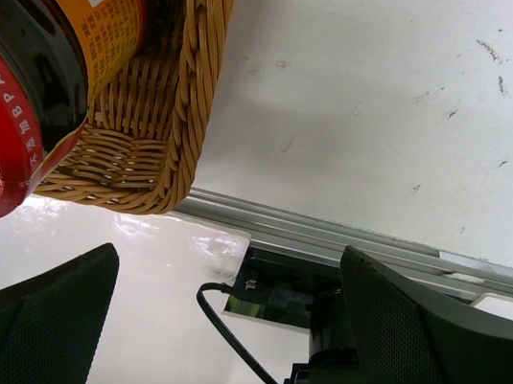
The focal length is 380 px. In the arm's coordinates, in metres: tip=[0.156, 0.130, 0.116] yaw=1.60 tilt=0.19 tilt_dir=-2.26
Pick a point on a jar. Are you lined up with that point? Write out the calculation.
Jar: at (31, 45)
Going straight down, the gripper lands at: (261, 115)
Offset right in the picture ≈ -0.039 m
Offset up in the picture ≈ 0.084 m
Picture right, in the arm's axes = (cos(yaw), sin(yaw)) = (cos(1.60), sin(1.60)) = (-0.029, 1.000)
Picture up, in the arm's axes = (-sin(yaw), cos(yaw)) = (-1.000, -0.029)
Move = offset right × picture right + offset up × picture up = -0.039 × (-0.029, 1.000) + 0.084 × (-1.000, -0.029) = (-0.083, -0.041) m
Target = tip + move = (0.156, 0.130) + (-0.083, -0.041) = (0.073, 0.089) m
Length of the move = √((-0.083)² + (-0.041)²) = 0.093 m
Lined up (within 0.02 m)? 0.093 ≥ 0.02, so no
